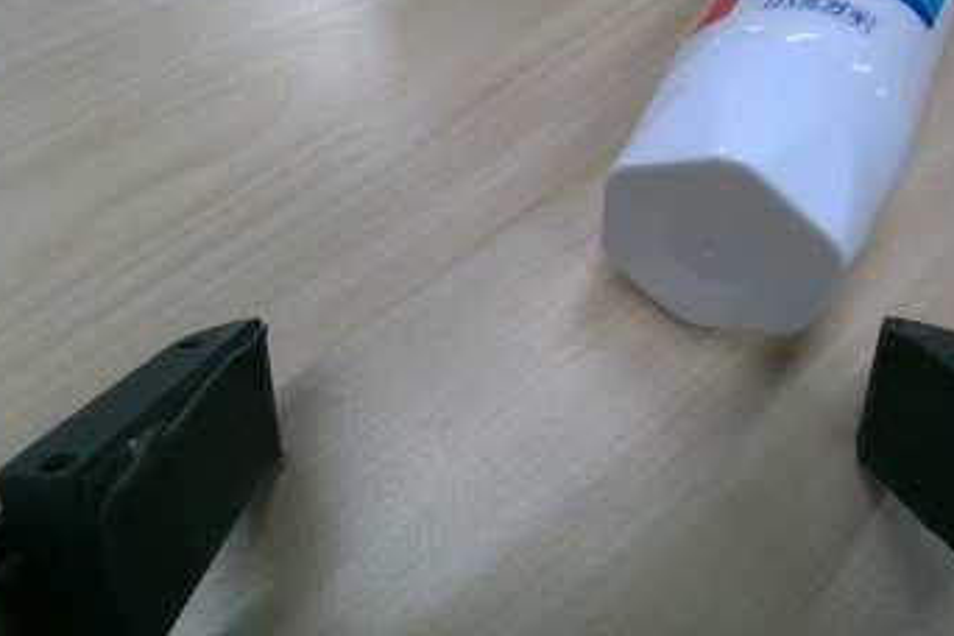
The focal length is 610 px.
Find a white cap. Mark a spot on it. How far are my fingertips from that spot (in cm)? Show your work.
Where the fingertips would meet: pixel (559, 341), depth ~ 11.4 cm
White cap: pixel (732, 241), depth ~ 8.4 cm
Forward = object depth - fingertip depth = 8.4 - 11.4 = -3.0 cm
Right of the fingertips ~ 2.1 cm
Down from the fingertips ~ -1.6 cm
Distance = sqrt(forward**2 + right**2 + down**2) = sqrt((-3.0)**2 + 2.1**2 + (-1.6)**2) = 4.0 cm
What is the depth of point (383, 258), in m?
0.12
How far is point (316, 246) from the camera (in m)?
0.12
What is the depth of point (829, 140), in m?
0.08
